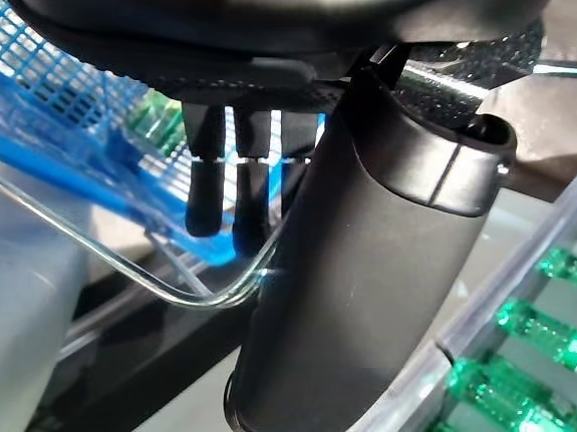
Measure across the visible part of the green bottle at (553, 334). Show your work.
Actual size ≈ 5.3 cm
Edge pixels: (543, 353), (560, 322)
Size in the image = √((560 - 543)² + (353 - 322)²) = 35 px
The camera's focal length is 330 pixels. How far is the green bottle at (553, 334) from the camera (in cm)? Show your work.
Distance from the camera = focal length × actual size / size in the image = 330 × 5.3 / 35 = 50.0 cm
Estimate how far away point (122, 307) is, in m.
0.595
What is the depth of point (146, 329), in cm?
61.1
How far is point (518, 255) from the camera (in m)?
0.560
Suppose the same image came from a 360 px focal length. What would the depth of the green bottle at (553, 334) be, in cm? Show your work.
Distance from the camera = focal length × actual size / size in the image = 360 × 5.3 / 35 = 54.5 cm
